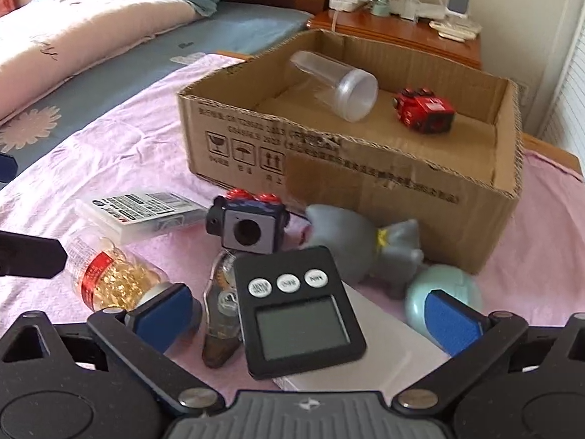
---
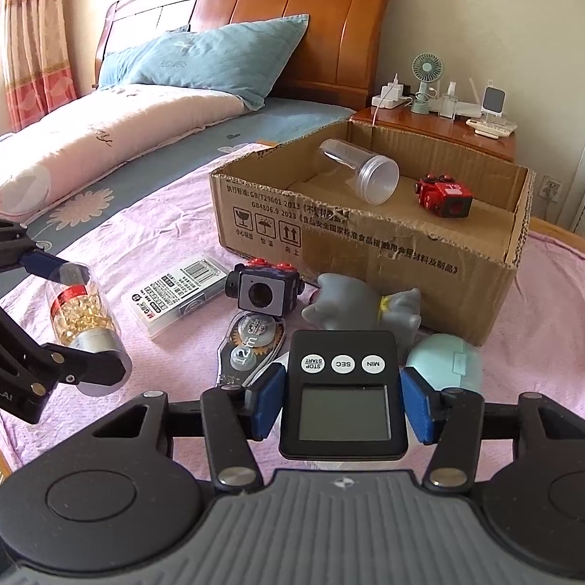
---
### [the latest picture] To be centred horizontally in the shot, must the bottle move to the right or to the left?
right

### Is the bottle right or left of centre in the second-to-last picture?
right

